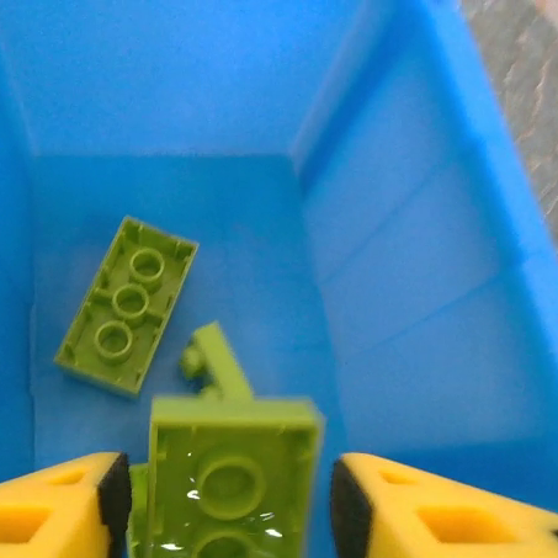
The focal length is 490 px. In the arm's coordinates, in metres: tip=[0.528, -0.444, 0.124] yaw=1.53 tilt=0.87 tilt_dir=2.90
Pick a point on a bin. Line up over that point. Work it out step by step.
Bin: at (403, 246)
Where the gripper would land: (230, 476)
Error right in the image ≈ 0.065 m
Error up in the image ≈ 0.072 m
Image right, in the arm's axes = (cos(yaw), sin(yaw)) = (cos(1.53), sin(1.53)) = (0.041, 0.999)
Image up, in the arm's axes = (-sin(yaw), cos(yaw)) = (-0.999, 0.041)
Move = error right · image right + error up · image up = 0.065 · (0.041, 0.999) + 0.072 · (-0.999, 0.041) = (-0.069, 0.068) m
New position = tip + move = (0.528, -0.444) + (-0.069, 0.068) = (0.459, -0.376) m
Length of the move = √((-0.069)² + 0.068²) = 0.097 m
Lined up before the move (within 0.02 m)? 0.097 ≥ 0.02, so no
